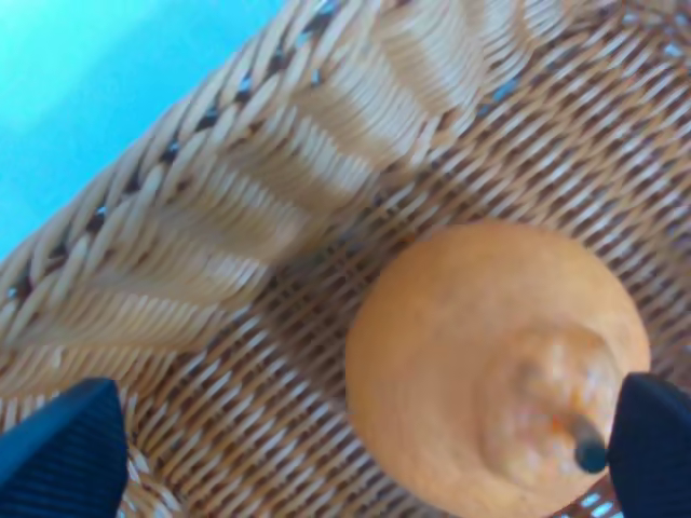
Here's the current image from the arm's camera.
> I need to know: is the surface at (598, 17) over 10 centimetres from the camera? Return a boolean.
true
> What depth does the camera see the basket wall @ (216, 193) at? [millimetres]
153 millimetres
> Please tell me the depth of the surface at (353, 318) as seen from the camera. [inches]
8.5 inches
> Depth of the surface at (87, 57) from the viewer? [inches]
9.2 inches
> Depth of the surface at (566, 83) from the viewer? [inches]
8.1 inches
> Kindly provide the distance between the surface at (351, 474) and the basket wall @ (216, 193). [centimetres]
11.2 centimetres
